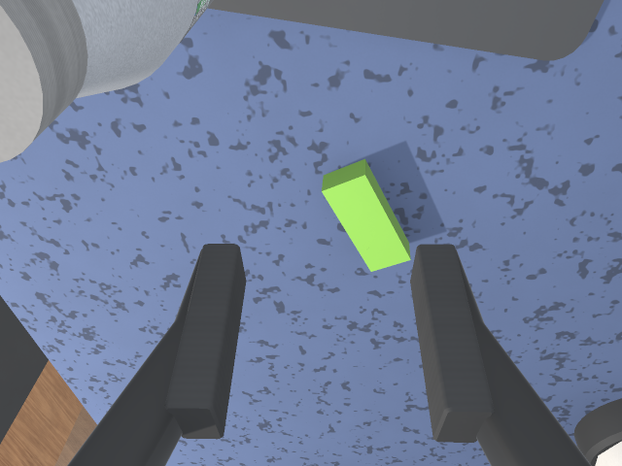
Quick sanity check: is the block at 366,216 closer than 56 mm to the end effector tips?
No
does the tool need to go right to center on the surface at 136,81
No
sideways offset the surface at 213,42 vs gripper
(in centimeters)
That's 4.3 cm left.
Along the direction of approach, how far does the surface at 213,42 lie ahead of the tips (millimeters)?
106 mm or so.
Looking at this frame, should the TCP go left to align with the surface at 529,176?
No
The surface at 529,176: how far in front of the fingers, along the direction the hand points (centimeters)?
9.3 cm ahead.
